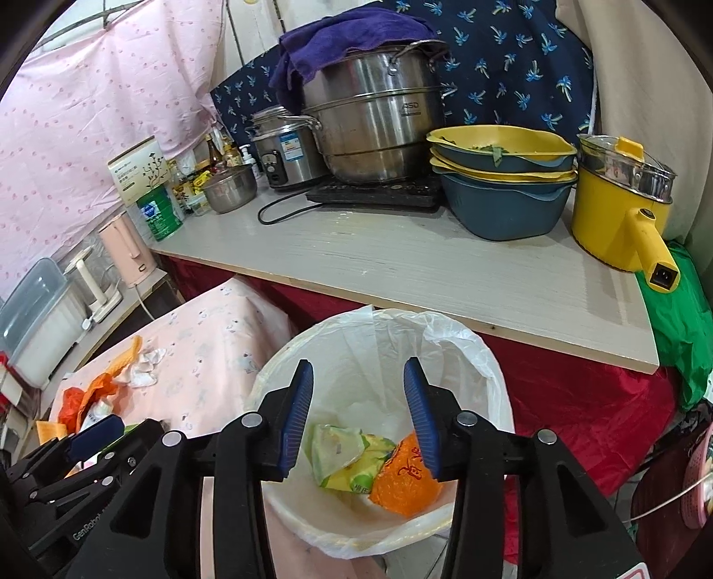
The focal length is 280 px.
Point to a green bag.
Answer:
(682,330)

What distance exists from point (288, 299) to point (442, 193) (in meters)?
0.328

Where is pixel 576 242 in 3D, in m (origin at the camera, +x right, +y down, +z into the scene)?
(0.337, -0.089, 0.322)

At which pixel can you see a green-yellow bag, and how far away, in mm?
(352, 459), 309 mm

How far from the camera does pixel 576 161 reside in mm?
276

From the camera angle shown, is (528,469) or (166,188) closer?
(528,469)

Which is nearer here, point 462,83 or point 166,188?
point 462,83

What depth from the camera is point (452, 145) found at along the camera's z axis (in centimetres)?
29.9

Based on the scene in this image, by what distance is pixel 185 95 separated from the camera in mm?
766

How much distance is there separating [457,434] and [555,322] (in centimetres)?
23.8

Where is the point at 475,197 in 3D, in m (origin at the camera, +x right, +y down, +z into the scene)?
(0.151, -0.132, 0.318)

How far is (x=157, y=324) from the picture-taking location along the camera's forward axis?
0.445 m

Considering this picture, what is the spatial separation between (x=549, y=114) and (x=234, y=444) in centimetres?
71.0

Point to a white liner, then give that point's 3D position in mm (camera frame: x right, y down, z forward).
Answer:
(446, 339), at (87, 39, 262)

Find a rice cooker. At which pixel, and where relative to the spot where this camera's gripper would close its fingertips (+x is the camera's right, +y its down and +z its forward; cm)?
(285, 147), offset (-19.2, -43.6, 50.3)

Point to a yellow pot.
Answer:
[620,214]

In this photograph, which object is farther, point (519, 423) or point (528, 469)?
point (519, 423)

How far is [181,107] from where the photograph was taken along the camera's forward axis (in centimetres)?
78.6

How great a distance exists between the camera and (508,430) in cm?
17.5

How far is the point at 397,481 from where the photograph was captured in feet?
1.039

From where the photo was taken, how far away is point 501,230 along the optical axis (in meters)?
0.338

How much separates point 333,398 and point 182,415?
209mm

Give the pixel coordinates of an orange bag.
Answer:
(401, 486)
